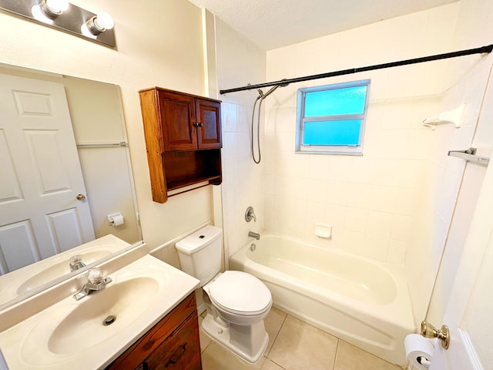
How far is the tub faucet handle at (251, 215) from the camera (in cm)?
218.2
